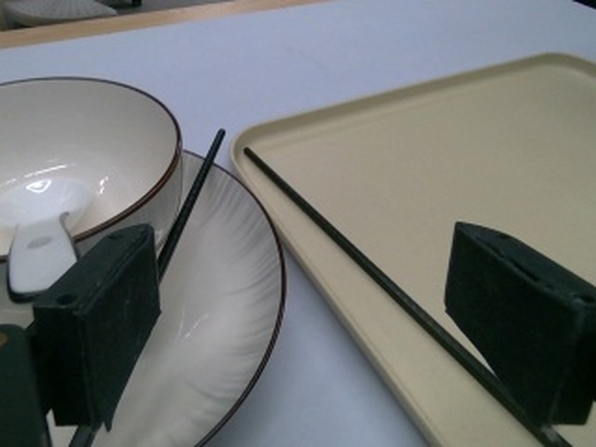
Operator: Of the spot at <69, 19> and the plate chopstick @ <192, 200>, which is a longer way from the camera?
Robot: The spot at <69, 19>, it's more distant.
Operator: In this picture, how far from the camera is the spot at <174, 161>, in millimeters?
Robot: It's roughly 150 mm from the lens.
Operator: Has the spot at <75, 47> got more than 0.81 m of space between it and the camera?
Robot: No
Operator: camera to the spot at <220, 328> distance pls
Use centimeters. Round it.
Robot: Looks like 18 cm.
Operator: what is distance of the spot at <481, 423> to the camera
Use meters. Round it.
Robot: The depth is 0.17 m.
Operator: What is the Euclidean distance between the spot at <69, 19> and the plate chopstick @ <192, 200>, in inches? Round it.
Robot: Looks like 69 in.
